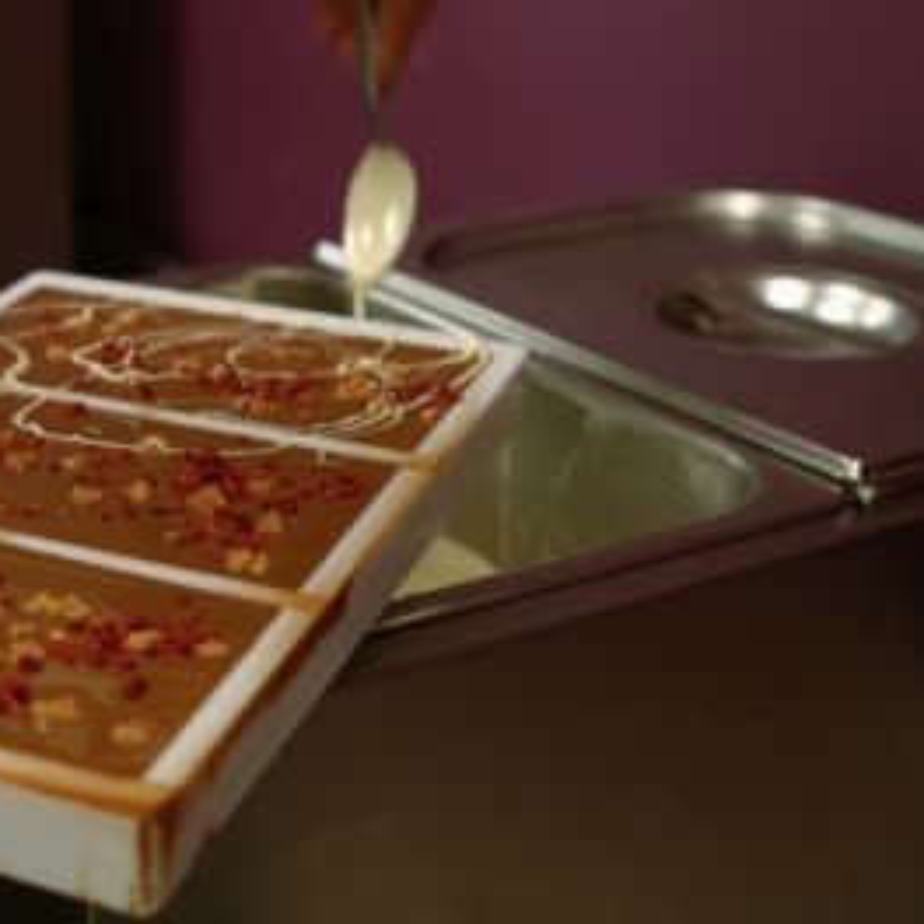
The real-world length of the spoon bowl at pixel (379, 211) comes to approximately 56 millimeters.
The spoon bowl at pixel (379, 211) appears at a camera distance of 1011 millimeters.
